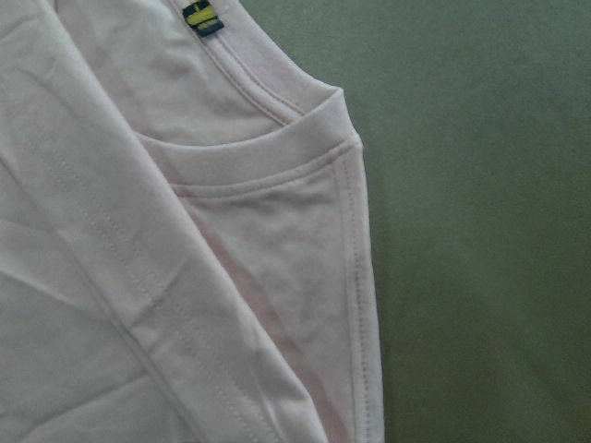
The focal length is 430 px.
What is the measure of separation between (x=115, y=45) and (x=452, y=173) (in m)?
0.15

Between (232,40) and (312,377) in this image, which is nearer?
(312,377)

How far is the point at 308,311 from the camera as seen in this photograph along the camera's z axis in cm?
15.8

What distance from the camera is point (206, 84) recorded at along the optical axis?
0.566ft

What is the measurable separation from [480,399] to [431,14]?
15.1 centimetres

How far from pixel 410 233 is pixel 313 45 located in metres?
0.09

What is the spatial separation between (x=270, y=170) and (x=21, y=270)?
102 millimetres

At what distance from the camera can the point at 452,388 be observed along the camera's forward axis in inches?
6.02

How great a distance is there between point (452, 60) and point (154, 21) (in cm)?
12.3

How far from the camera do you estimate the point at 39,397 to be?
0.506 feet

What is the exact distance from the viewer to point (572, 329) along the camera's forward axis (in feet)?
0.51

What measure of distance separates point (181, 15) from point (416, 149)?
0.365 feet

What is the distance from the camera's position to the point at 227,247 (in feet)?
0.53

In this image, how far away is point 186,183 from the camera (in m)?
0.17

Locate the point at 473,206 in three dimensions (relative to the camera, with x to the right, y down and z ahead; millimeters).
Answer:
(67, -5, 163)

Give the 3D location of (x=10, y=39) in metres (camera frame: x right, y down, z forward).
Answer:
(-0.118, -0.075, 0.175)

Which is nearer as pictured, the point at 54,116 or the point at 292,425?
the point at 292,425

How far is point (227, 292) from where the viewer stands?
0.503 feet

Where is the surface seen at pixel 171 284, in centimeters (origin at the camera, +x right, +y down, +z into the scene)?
(-4.6, 2.4, 15.6)

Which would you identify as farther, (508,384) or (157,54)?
(157,54)

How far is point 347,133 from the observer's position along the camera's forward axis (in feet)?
0.54
